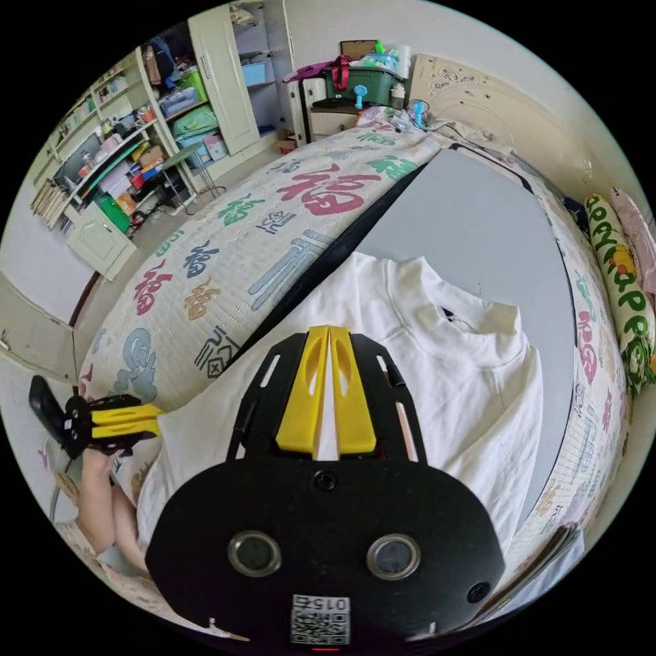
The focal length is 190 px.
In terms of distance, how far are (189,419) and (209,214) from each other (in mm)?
562

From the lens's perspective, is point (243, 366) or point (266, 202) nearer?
point (243, 366)

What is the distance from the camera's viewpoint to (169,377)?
0.899 feet

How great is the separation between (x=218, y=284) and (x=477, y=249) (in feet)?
1.767

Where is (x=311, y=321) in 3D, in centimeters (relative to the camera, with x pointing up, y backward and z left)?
(2.2, -27.1, 2.3)

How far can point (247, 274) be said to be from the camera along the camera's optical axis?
0.333 metres

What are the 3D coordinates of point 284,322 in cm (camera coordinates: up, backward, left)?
(2.1, -27.4, 6.2)

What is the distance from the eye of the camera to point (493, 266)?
298mm

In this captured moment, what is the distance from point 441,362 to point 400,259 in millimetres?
186

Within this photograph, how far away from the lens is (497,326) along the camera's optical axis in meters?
0.236

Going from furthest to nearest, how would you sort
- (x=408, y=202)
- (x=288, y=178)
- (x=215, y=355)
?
(x=288, y=178), (x=408, y=202), (x=215, y=355)

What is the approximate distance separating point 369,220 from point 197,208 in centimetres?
208.6

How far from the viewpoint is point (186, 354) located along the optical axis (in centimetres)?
28.6

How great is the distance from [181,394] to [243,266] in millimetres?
260

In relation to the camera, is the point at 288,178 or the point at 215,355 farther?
the point at 288,178

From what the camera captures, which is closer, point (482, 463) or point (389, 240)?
point (482, 463)

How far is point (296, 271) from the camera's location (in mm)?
321

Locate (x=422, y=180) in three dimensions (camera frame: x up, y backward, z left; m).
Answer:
(0.467, -0.425, -0.283)

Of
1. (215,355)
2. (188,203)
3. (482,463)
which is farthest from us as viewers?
(188,203)

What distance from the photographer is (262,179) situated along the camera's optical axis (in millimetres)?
509

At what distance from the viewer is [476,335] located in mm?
223

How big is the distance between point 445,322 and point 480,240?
283 millimetres

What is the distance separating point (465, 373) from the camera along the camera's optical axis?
224 millimetres
